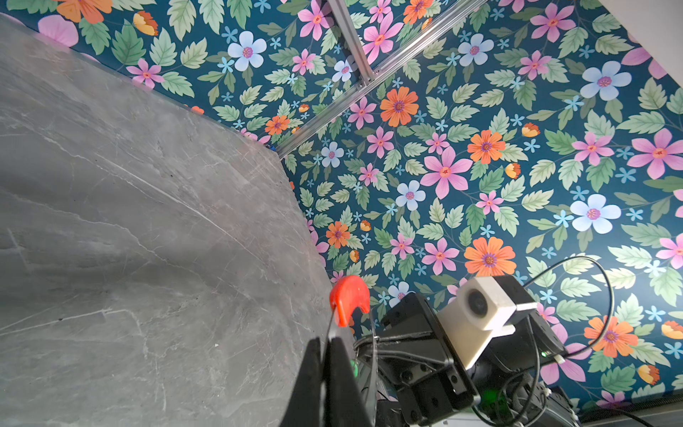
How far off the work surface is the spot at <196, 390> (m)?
0.000 m
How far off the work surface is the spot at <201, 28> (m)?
0.148 m
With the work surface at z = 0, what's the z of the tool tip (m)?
0.289 m
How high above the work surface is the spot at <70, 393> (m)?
0.000 m
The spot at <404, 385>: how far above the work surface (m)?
0.257 m
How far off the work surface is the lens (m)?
0.345 m
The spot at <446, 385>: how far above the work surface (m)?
0.293 m
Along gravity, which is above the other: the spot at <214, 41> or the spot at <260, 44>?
the spot at <260, 44>
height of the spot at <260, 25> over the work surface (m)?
0.233 m
